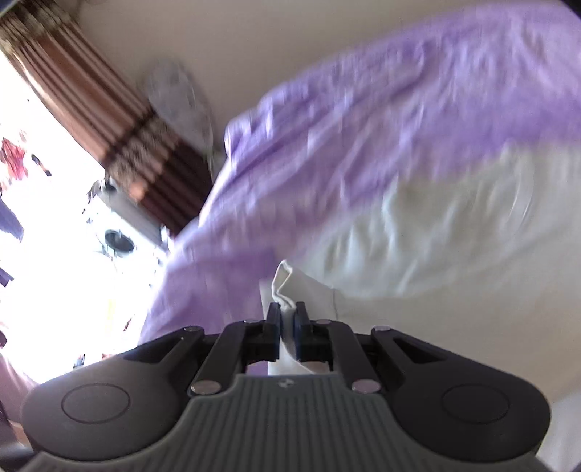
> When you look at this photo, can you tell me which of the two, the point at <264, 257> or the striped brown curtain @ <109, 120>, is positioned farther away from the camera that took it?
striped brown curtain @ <109, 120>
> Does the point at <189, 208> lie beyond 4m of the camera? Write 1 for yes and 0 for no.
0
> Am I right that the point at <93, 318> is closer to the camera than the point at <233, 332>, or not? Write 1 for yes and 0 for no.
0
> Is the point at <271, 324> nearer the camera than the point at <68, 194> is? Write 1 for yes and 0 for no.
1
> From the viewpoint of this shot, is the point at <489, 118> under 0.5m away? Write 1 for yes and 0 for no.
1
